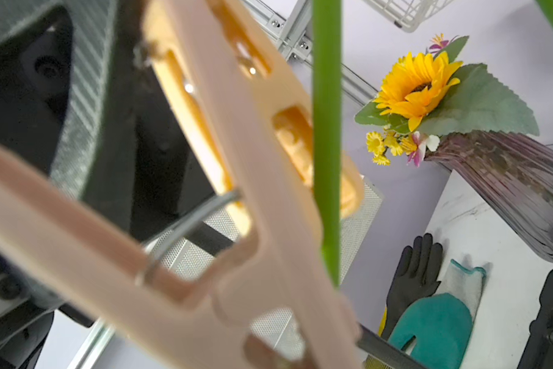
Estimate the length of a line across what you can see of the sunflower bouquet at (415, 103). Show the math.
True size ≈ 12.7 cm
Opposite edges: (355, 119), (499, 81)
Size in the image = √((499 − 355)² + (119 − 81)²) = 149 px
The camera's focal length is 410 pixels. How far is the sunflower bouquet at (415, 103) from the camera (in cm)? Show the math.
Distance from the camera = focal length × true size / size in the image = 410 × 12.7 / 149 = 34.9 cm
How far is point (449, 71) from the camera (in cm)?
34.3
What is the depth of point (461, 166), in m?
0.42
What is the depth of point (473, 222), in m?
0.64
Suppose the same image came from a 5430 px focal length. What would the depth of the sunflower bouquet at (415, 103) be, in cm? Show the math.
Distance from the camera = focal length × true size / size in the image = 5430 × 12.7 / 149 = 462.8 cm
